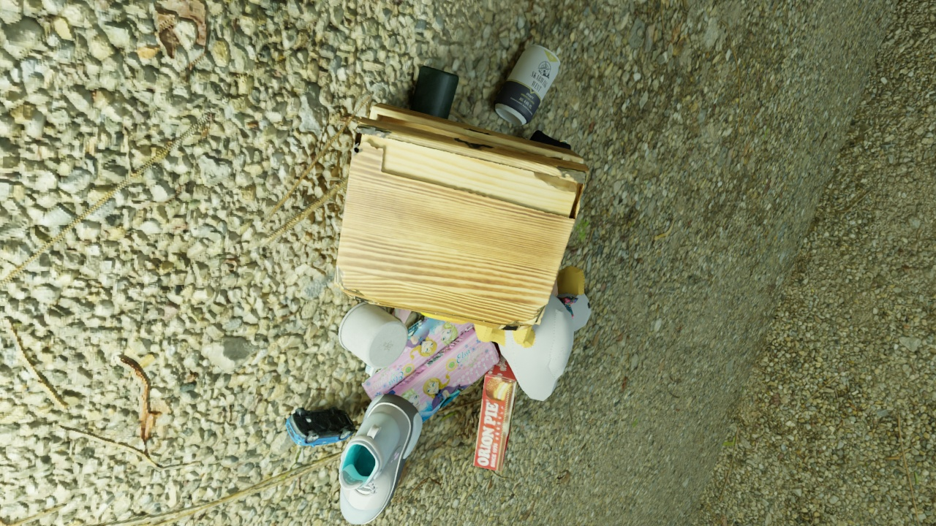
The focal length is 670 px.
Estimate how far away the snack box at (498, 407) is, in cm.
128.6
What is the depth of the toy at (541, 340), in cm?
118.1
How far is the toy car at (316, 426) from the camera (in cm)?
100.7
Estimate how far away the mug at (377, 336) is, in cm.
100.8
